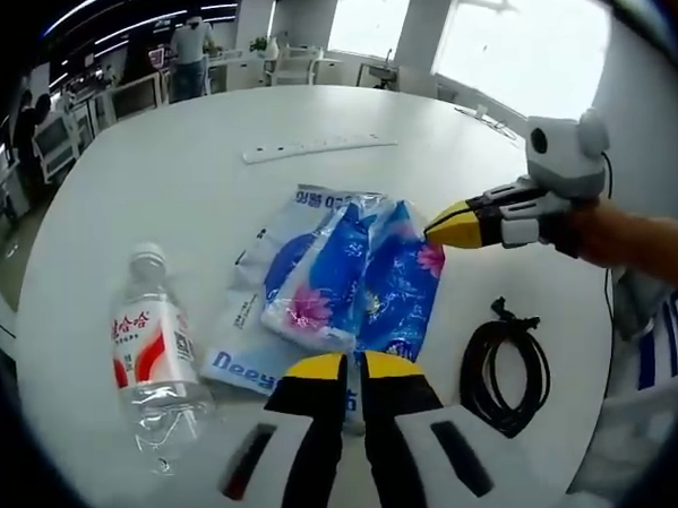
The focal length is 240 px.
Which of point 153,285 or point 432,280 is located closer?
point 153,285

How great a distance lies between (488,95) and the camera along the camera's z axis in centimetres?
164.7

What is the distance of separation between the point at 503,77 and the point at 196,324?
274.2cm

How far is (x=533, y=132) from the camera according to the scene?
0.451 ft

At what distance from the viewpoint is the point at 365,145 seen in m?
0.392

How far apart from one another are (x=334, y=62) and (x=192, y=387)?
3.495 m

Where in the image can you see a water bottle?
(154, 346)

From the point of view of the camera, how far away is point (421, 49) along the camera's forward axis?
189.5 centimetres

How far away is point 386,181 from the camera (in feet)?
1.043

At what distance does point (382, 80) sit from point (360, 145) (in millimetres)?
2799

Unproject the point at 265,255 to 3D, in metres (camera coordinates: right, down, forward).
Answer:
(-0.060, 0.001, 0.189)

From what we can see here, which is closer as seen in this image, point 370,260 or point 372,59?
point 370,260

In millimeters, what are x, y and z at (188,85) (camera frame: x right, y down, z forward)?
(-1547, -1652, 1568)

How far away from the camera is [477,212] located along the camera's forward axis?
173mm

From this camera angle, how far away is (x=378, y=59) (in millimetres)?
2475

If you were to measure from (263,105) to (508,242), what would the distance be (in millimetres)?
611

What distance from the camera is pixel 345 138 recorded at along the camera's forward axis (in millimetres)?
404

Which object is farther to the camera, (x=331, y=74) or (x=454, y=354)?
(x=331, y=74)
